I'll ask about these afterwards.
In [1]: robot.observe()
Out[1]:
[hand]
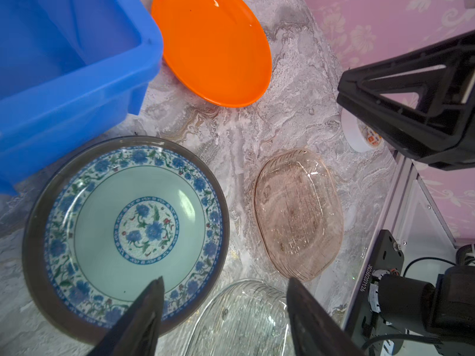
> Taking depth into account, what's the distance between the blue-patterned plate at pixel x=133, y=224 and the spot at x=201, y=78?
About 0.160 metres.
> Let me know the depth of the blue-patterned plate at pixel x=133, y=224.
About 0.168 metres.
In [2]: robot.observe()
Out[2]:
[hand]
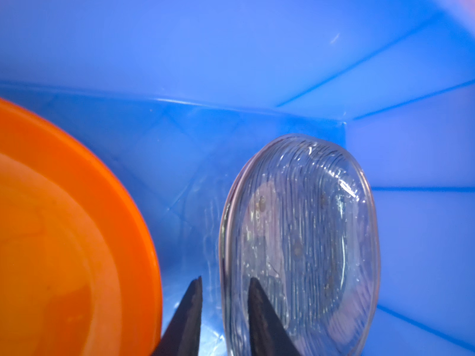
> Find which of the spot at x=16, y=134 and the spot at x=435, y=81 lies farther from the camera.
The spot at x=435, y=81.
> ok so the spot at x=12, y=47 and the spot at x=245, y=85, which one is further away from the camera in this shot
The spot at x=245, y=85.
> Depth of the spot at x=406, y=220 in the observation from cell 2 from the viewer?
About 0.161 metres.
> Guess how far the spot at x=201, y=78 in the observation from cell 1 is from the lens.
About 0.222 metres.
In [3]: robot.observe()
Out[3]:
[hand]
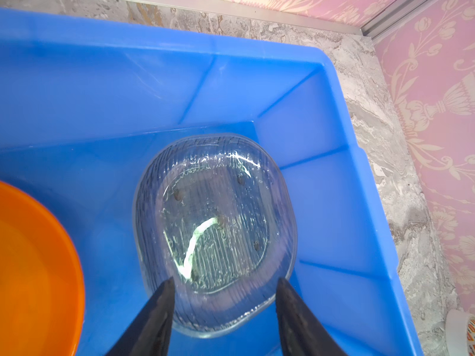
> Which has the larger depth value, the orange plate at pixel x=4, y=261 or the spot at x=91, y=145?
The spot at x=91, y=145.
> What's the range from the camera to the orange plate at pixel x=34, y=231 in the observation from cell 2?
About 0.070 metres.
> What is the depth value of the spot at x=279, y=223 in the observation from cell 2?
About 0.137 metres.
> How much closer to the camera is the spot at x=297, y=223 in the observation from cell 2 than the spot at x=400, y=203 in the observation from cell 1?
0.284 metres.
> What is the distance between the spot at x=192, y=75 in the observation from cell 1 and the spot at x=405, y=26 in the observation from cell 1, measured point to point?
About 0.396 metres.
